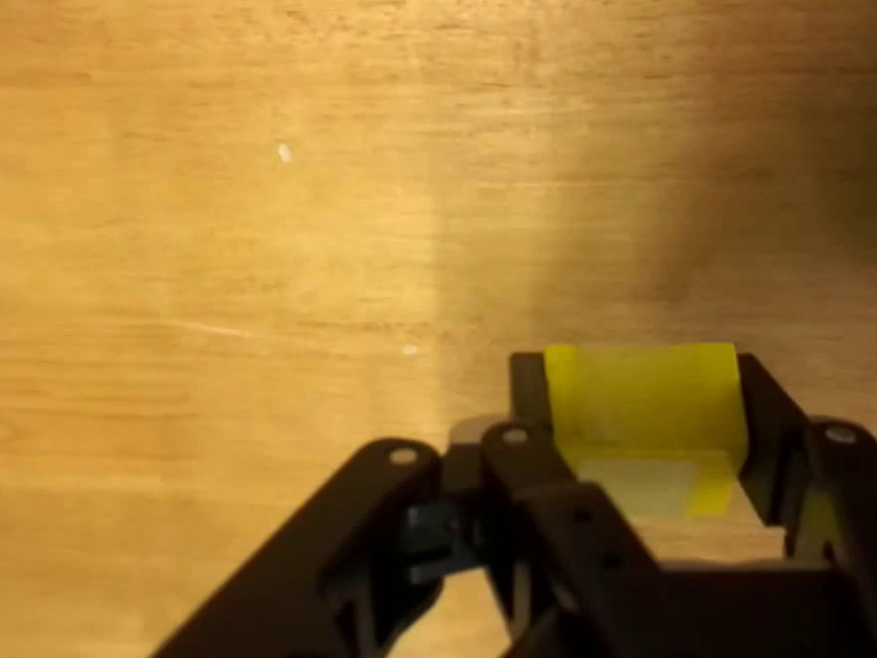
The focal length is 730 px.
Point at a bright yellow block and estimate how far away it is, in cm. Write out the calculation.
Location: (644, 400)
Edge pixels: (645, 347), (647, 513)
Apparent size = sqrt((647 - 645)^2 + (513 - 347)^2) = 166 px
Real size ≈ 3.5 cm
Depth = focal length * real size / apparent size = 730 * 3.5 / 166 = 15.4 cm
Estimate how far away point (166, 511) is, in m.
0.29
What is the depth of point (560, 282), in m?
0.24
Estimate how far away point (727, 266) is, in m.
0.23
